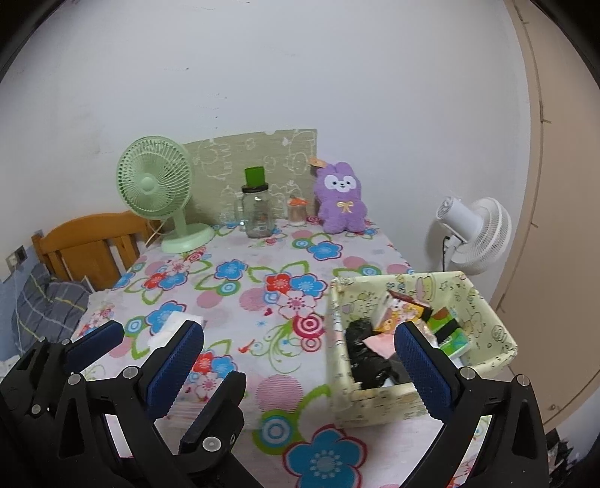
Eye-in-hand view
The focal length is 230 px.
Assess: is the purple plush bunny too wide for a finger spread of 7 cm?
yes
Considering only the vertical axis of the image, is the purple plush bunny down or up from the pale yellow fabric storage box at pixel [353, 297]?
up
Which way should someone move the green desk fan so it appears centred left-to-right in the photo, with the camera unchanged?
right
